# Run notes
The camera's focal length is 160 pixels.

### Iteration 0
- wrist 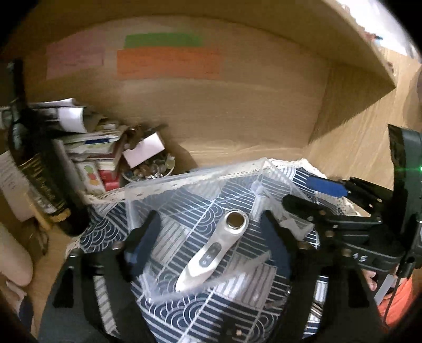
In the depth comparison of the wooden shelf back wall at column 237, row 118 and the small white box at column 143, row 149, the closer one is the small white box.
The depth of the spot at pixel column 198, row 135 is 355 mm.

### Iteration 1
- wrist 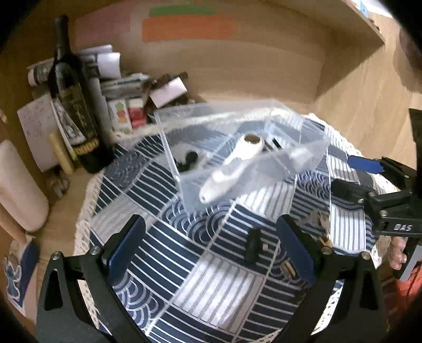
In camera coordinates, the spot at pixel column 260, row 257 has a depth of 156 mm.
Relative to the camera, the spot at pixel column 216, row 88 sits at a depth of 376 mm.
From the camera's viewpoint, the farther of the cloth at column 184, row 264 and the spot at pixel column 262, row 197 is the spot at pixel column 262, row 197.
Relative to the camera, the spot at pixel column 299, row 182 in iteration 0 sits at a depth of 369 mm.
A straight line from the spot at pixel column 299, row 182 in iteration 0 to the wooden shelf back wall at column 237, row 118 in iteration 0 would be 221 mm long.
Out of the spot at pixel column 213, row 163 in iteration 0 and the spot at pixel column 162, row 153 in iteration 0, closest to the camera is the spot at pixel column 162, row 153 in iteration 0.
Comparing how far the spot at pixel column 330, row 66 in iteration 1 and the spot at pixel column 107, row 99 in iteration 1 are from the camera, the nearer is the spot at pixel column 107, row 99 in iteration 1.
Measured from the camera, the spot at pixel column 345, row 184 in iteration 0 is 145 mm away.
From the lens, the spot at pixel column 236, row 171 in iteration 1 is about 170 mm away.
